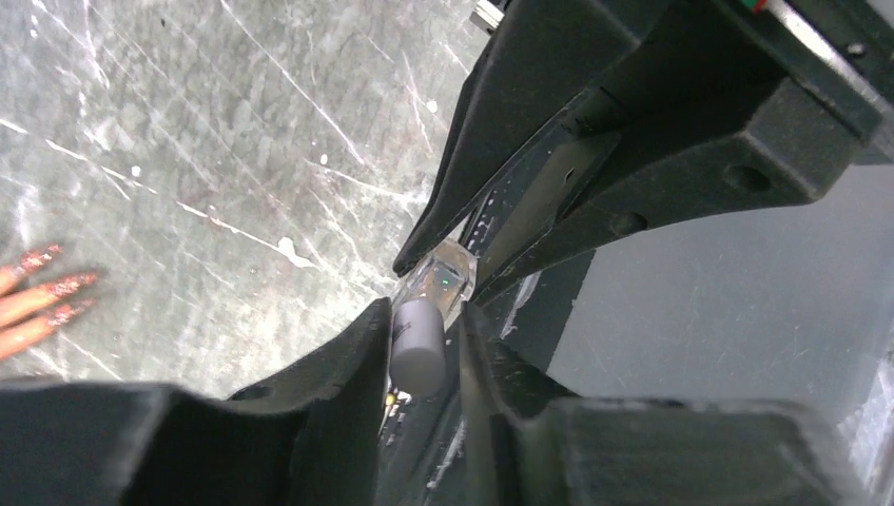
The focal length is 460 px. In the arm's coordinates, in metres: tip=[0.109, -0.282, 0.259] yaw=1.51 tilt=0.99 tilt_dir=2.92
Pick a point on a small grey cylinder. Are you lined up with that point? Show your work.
Small grey cylinder: pixel (418, 352)
Going straight down, the gripper lands at: (427, 309)
Error right in the picture: about -0.008 m
Error up in the picture: about -0.011 m
Picture right, in the arm's axes = (cos(yaw), sin(yaw)) = (cos(1.51), sin(1.51)) = (0.061, 0.998)
Picture up, in the arm's axes = (-sin(yaw), cos(yaw)) = (-0.998, 0.061)
Move = error right * picture right + error up * picture up = -0.008 * (0.061, 0.998) + (-0.011) * (-0.998, 0.061) = (0.010, -0.009) m
Goal = tip + move = (0.109, -0.282) + (0.010, -0.009) = (0.119, -0.291) m
Length of the move = sqrt(0.010^2 + (-0.009)^2) = 0.013 m
Lined up (within 0.02 m)? 0.013 < 0.02, so yes
